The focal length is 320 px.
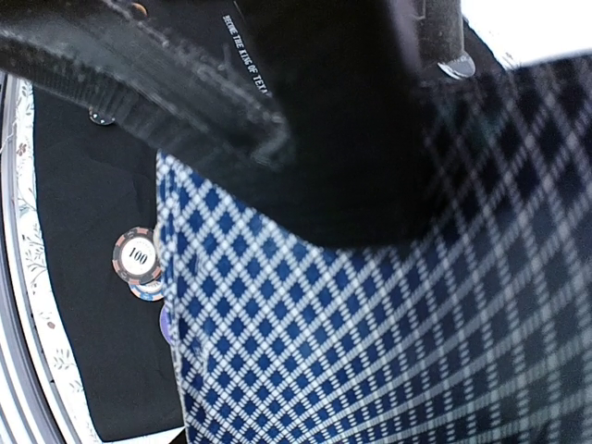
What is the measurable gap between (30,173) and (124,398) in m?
0.223

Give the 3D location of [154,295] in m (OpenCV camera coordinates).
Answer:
(-0.107, 0.056, 0.215)

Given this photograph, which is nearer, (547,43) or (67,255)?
(67,255)

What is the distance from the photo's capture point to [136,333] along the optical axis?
20.8cm

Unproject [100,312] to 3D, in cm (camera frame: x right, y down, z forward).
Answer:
(-15.5, 7.2, 20.7)

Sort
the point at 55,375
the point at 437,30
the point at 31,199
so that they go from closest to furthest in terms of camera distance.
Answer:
the point at 437,30, the point at 55,375, the point at 31,199

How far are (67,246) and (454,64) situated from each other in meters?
0.462

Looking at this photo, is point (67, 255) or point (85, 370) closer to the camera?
point (85, 370)

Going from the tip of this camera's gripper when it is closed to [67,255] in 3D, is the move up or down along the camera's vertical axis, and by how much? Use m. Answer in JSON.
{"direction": "up", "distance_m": 0.023}

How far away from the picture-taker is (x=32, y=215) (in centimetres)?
21.8

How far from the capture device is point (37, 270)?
0.679 feet

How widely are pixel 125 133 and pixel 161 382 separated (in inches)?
8.40

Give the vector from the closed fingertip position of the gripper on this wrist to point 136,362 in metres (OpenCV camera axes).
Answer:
(-0.124, 0.055, 0.108)

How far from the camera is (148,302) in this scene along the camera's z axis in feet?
0.709

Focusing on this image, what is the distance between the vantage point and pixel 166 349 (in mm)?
208

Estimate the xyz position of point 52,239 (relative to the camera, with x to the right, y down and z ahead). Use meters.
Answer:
(-0.212, 0.016, 0.215)

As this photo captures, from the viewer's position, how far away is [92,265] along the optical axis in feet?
0.708

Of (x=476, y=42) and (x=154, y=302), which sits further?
(x=476, y=42)

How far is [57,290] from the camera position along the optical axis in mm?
205

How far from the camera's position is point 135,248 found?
0.643 feet

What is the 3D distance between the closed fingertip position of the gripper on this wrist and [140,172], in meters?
0.222

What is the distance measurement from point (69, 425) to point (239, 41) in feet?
1.320

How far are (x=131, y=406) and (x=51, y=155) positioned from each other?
234 mm

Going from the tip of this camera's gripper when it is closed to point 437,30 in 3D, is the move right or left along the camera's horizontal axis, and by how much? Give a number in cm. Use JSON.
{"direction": "right", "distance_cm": 3.7}

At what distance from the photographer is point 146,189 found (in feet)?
0.788

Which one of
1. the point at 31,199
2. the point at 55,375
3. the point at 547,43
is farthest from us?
the point at 547,43

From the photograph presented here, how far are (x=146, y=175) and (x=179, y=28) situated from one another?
181mm
